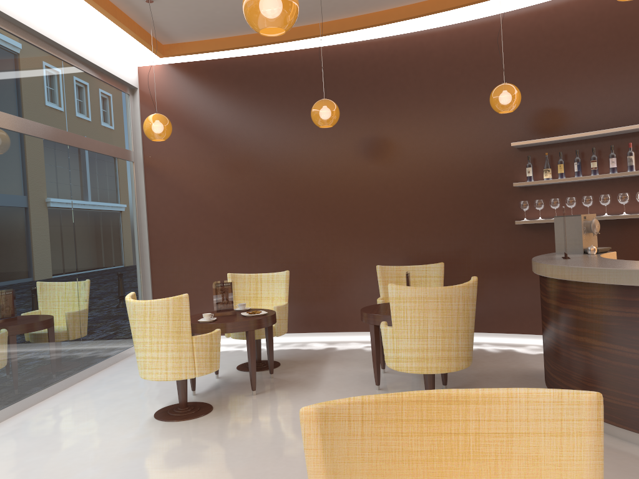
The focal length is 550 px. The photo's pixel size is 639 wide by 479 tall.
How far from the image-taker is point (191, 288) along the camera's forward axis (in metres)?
7.49

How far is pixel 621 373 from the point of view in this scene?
345 cm

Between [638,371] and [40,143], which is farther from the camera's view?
[40,143]

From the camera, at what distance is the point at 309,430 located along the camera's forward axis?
4.35 ft

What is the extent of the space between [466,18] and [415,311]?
169 inches

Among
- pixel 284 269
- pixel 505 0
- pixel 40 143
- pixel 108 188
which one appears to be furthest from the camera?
pixel 284 269

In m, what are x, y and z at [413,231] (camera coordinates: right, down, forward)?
(1.17, -0.10, 6.88)

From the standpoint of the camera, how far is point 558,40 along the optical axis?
19.8 feet

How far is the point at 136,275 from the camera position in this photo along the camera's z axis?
7.32 metres

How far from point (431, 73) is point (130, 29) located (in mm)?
3570

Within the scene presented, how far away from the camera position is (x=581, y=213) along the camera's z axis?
598cm

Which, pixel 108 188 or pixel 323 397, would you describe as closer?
pixel 323 397

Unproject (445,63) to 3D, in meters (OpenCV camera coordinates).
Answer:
(1.51, -2.12, 6.66)

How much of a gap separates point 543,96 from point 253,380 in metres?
4.36

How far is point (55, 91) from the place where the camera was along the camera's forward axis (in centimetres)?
569

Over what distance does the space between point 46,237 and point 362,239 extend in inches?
143

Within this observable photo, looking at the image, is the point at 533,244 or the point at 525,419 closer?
the point at 525,419

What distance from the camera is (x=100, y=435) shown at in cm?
417

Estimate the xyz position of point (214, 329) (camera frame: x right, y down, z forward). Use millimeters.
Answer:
(-923, 792, 4858)

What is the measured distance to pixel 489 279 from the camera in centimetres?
654

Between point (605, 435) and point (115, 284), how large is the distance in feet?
17.7

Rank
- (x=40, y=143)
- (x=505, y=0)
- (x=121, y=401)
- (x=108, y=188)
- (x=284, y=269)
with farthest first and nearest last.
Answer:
(x=284, y=269) → (x=108, y=188) → (x=505, y=0) → (x=40, y=143) → (x=121, y=401)

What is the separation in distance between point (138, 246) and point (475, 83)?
4765 millimetres
